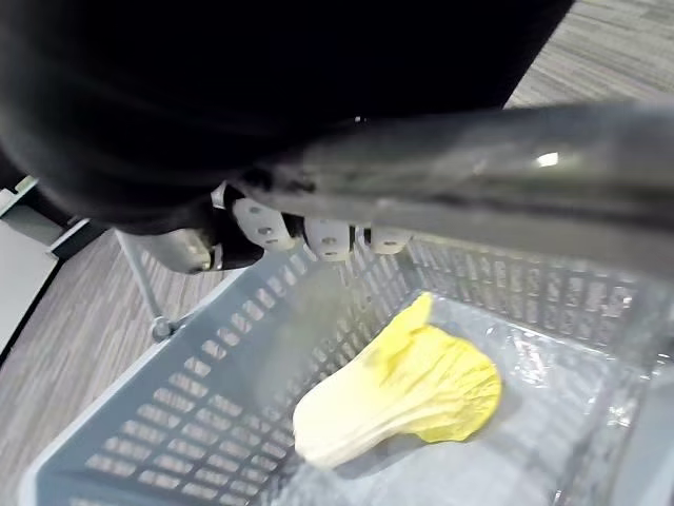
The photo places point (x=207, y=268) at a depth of 0.094 metres.
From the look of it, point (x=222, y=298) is 0.213 metres from the camera.
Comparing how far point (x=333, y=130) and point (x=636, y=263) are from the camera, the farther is point (x=333, y=130).
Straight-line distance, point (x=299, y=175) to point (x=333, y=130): 0.011 metres.
